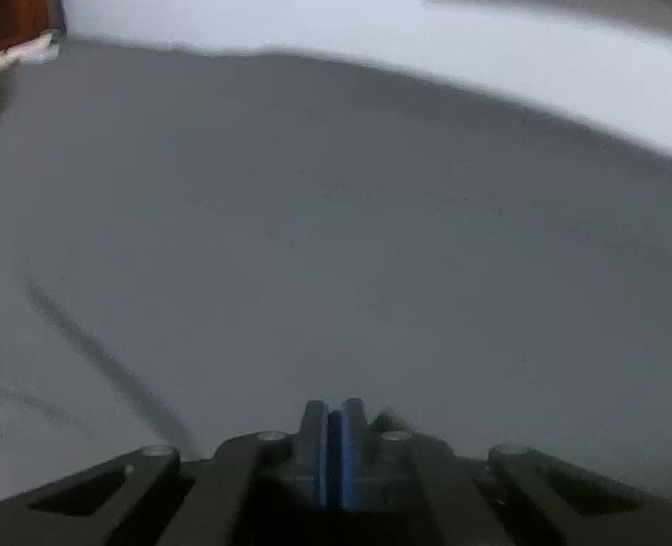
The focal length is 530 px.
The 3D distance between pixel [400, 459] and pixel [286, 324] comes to 14.5 centimeters.
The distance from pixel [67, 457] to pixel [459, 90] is 42.2 centimeters.
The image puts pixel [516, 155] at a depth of 35.2 centimeters.
